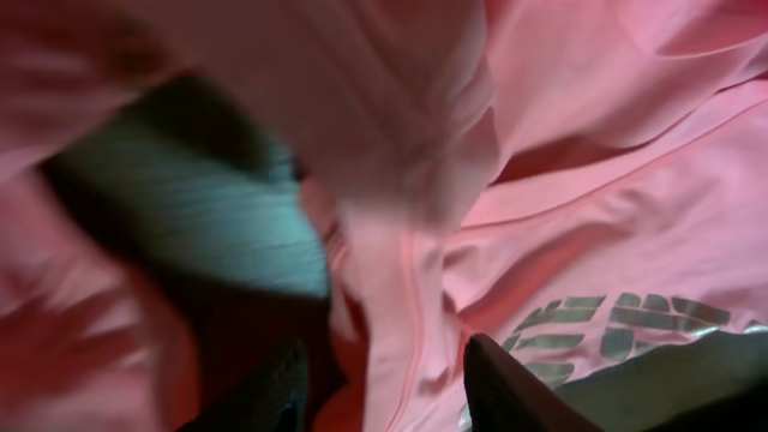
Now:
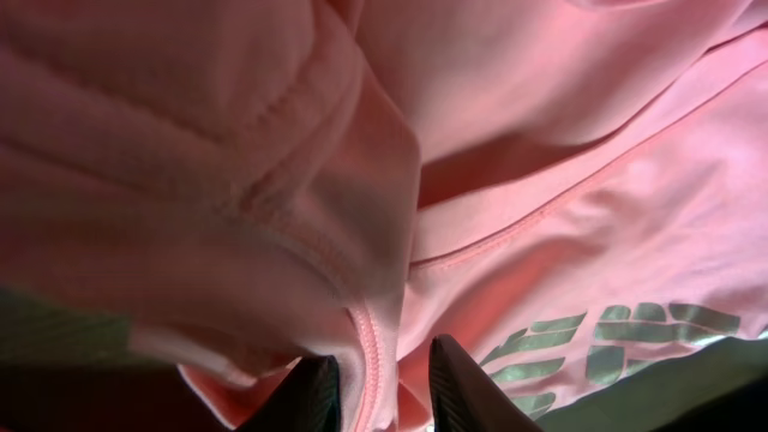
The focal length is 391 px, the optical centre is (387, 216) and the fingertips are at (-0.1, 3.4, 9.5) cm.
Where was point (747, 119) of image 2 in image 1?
[743, 147]
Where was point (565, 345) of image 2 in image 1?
[586, 322]
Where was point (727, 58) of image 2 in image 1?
[732, 98]
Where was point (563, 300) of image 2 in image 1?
[592, 277]
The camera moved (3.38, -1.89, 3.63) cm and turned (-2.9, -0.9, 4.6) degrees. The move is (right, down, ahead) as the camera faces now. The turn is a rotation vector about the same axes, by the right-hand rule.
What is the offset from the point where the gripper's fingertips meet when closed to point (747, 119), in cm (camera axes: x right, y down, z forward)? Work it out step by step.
In image 1: (743, 147)
Lens distortion: small
With the camera's turn undone = (743, 147) rotated by (2.9, 0.9, -4.6) degrees = (751, 96)
Shift in y = 96 - 119 = -23 px
Pixels from centre = 96 - 216 = -120 px
Depth = (focal length * move down - pixels from centre * move ahead) / shift = (391 * (-1.89) - (-120) * 3.63) / (-23) = (-738.99 - (-435.6)) / (-23) = -303.39 / (-23) = 13.2 cm
Right of the camera = (x - centre x) * depth / focal length = (747 - 387) * 13.2 / 391 = 12.2 cm
Down from the camera = (y - centre y) * depth / focal length = (119 - 216) * 13.2 / 391 = -3.3 cm
From the fingertips = (right, down, depth) - fingertips = (12.2, -3.3, 13.2) - (-0.1, 3.4, 9.5) = (12.3, -6.7, 3.7) cm
Between the fingers? no
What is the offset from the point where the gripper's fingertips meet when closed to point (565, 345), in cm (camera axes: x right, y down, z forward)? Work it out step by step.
In image 1: (586, 322)
Lens distortion: small
With the camera's turn undone = (586, 322) rotated by (2.9, 0.9, -4.6) degrees = (599, 285)
Shift in y = 285 - 345 = -60 px
Pixels from centre = 285 - 216 = 69 px
Depth = (focal length * move down - pixels from centre * move ahead) / shift = (391 * (-1.89) - 69 * 3.63) / (-60) = (-738.99 - 250.47) / (-60) = -989.46 / (-60) = 16.5 cm
Right of the camera = (x - centre x) * depth / focal length = (565 - 387) * 16.5 / 391 = 7.5 cm
Down from the camera = (y - centre y) * depth / focal length = (345 - 216) * 16.5 / 391 = 5.4 cm
From the fingertips = (right, down, depth) - fingertips = (7.5, 5.4, 16.5) - (-0.1, 3.4, 9.5) = (7.6, 2.0, 7.0) cm
Between the fingers? no
